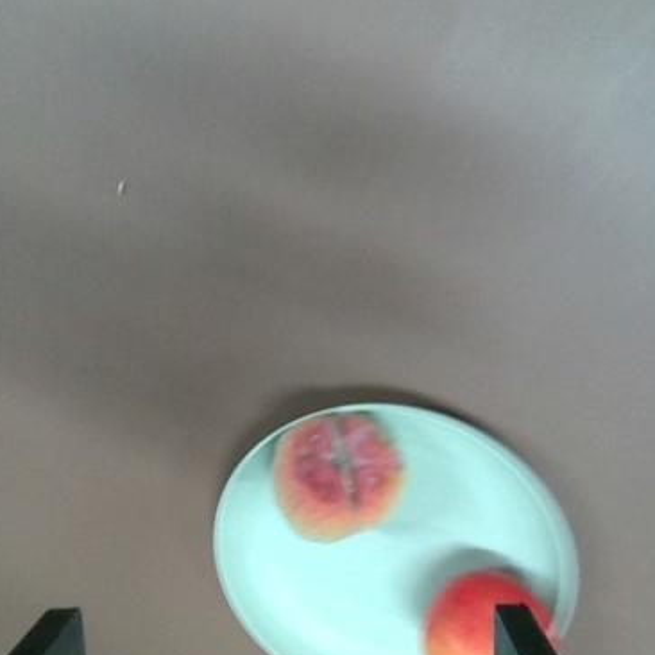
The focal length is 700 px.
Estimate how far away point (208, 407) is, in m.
0.46
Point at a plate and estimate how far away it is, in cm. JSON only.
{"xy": [337, 609], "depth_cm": 47.7}
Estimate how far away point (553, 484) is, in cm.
42.0
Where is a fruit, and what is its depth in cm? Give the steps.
Position in the image: (340, 478)
Edges: (278, 496), (397, 451)
Size in pixels = sqrt((397 - 278)^2 + (496 - 451)^2) = 127 px
True size: about 7.2 cm
Distance = focal length * true size / size in pixels = 700 * 7.2 / 127 = 39.7 cm
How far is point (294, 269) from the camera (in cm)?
41.1
